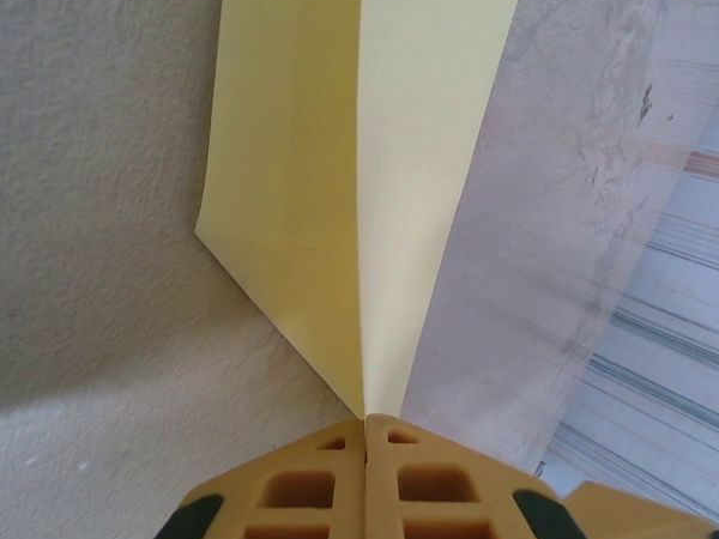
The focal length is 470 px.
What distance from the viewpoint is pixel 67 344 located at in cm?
7.9

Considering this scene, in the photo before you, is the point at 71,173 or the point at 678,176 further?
the point at 678,176

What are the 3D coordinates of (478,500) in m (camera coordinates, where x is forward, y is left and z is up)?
(0.062, -0.016, -0.031)

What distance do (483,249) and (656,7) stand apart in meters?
0.170

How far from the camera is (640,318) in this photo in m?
0.615

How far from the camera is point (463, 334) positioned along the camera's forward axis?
8.65 inches

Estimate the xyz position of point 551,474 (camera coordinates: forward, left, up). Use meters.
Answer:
(0.684, -0.283, -0.302)

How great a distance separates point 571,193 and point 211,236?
0.748 feet

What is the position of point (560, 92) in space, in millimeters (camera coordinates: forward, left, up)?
(193, -84, 74)

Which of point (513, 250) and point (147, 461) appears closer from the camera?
point (147, 461)

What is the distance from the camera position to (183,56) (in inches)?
2.93

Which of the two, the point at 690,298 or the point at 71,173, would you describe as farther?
the point at 690,298

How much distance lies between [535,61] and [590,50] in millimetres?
53

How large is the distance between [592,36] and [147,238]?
0.199 meters

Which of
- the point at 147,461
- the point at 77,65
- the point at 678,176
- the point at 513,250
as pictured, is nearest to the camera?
the point at 77,65

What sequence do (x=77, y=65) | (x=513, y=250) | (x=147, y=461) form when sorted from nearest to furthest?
1. (x=77, y=65)
2. (x=147, y=461)
3. (x=513, y=250)

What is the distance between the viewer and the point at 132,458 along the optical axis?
0.330 feet

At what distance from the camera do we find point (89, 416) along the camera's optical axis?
0.088 metres

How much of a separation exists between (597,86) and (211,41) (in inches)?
8.17

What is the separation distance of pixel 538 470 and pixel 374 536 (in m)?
0.734

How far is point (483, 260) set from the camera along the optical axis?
20.2 centimetres

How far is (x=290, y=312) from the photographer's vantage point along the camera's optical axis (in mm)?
82

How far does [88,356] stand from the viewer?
0.083 meters
